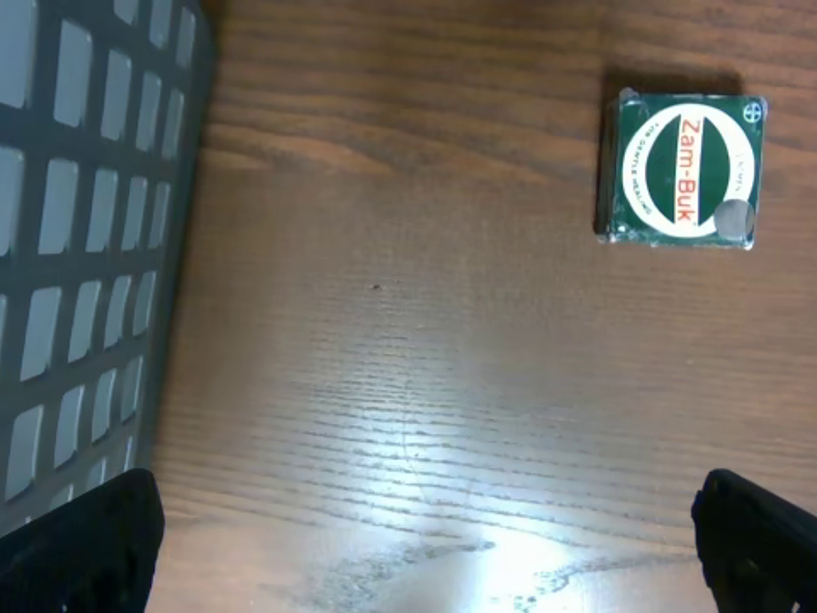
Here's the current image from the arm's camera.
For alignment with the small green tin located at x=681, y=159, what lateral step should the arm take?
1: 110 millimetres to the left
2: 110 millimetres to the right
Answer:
2
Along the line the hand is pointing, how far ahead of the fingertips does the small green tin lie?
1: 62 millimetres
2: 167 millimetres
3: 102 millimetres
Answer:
2
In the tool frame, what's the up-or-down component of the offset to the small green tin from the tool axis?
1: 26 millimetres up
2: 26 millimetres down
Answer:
1
